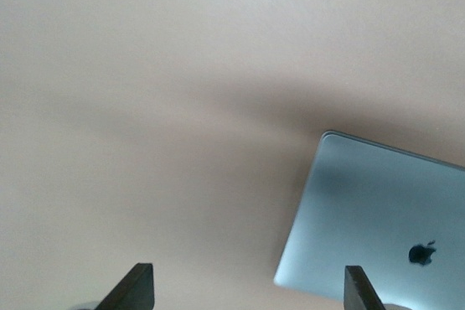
sideways offset the laptop at <418, 229> vs gripper Right 18.0cm
Would the laptop at <418, 229> remain out ahead of the end effector after it moves 50cm forward? No
